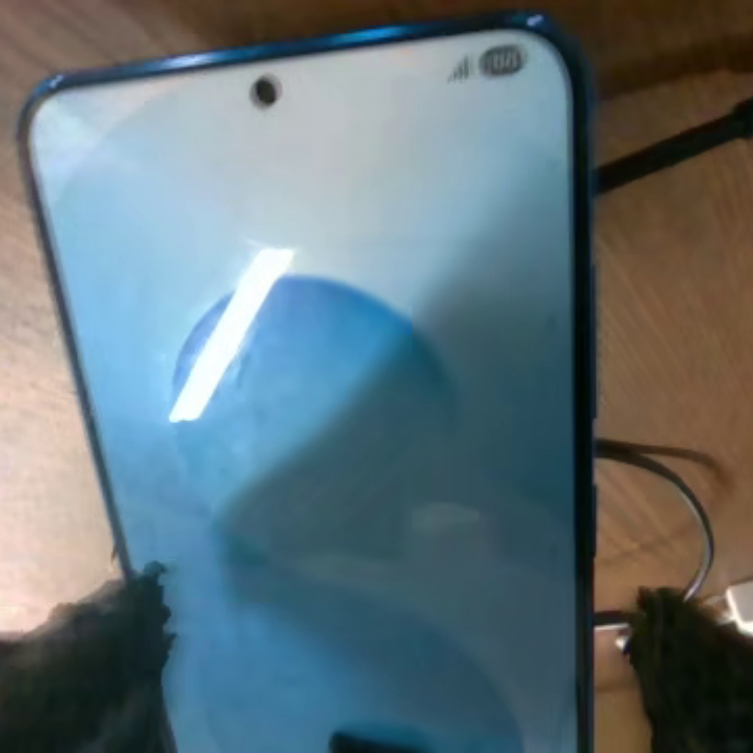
up or down in the picture so the gripper points at the phone at (312, 197)
up
What lateral correction lines the TCP up with the phone at (312, 197) (cm)?
left 0.9
